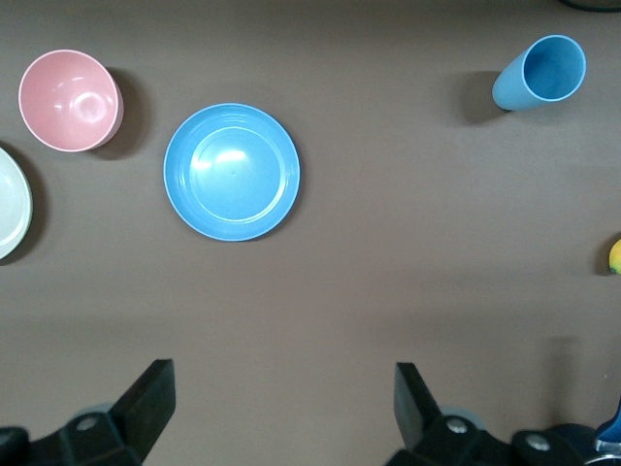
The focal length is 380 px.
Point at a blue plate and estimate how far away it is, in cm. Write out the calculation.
Location: (231, 164)
Edges: (231, 103), (231, 240)
Size in the image = 240 - 103 = 137 px
True size ≈ 19.9 cm
Depth = focal length × true size / size in the image = 380 × 19.9 / 137 = 55.2 cm
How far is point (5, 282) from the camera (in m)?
0.585
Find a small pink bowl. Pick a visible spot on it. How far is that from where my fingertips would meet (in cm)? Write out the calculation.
Where the fingertips would meet: pixel (288, 371), depth ≈ 16.4 cm
Small pink bowl: pixel (70, 96), depth ≈ 54.1 cm
Forward = object depth - fingertip depth = 54.1 - 16.4 = 37.7 cm
Right of the fingertips ≈ -34.2 cm
Down from the fingertips ≈ -26.1 cm
Total distance = √(forward² + right² + down²) = √(37.7² + (-34.2)² + (-26.1)²) = 57.2 cm
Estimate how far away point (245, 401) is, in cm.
60.3
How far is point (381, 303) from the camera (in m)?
0.587
